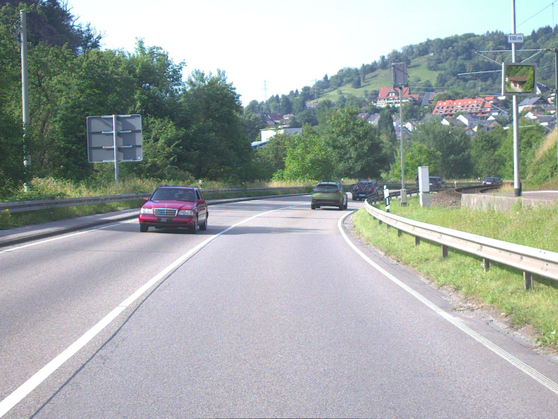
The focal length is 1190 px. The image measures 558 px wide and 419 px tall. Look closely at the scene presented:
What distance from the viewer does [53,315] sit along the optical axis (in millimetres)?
13346

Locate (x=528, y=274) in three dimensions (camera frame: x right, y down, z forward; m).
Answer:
(3.33, 0.87, 15.93)

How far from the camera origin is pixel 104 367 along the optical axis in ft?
31.9

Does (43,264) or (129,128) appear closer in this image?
(43,264)

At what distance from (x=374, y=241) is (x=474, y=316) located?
1681cm

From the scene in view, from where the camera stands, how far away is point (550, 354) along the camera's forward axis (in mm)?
10676

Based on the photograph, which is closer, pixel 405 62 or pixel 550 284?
pixel 550 284

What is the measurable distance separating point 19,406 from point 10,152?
3179cm

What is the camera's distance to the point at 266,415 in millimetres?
7794

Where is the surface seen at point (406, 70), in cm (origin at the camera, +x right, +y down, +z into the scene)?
(546, -595, 5137)

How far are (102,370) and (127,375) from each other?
391 mm

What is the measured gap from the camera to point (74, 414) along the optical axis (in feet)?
25.5

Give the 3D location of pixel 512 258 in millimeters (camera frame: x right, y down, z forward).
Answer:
(3078, 647, 15771)

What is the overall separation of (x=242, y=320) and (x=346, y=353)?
2643mm

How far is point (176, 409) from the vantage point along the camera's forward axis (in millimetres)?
7981

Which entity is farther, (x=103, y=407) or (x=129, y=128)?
(x=129, y=128)

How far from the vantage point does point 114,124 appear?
5952 cm

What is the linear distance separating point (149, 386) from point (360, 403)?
165 centimetres

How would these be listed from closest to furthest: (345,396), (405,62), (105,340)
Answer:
(345,396) → (105,340) → (405,62)

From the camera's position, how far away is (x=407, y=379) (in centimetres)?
934

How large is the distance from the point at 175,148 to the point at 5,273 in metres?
57.2

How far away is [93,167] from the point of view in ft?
216

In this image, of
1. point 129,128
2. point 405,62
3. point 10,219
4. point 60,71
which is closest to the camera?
point 10,219
